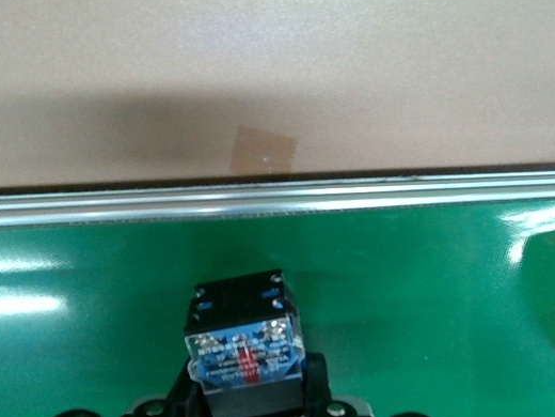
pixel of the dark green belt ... (422, 291)
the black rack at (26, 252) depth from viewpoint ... Not in the image
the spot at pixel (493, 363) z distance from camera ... 21 centimeters
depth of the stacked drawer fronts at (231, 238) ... Stacked drawer fronts not visible
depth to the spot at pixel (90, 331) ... 19 centimeters
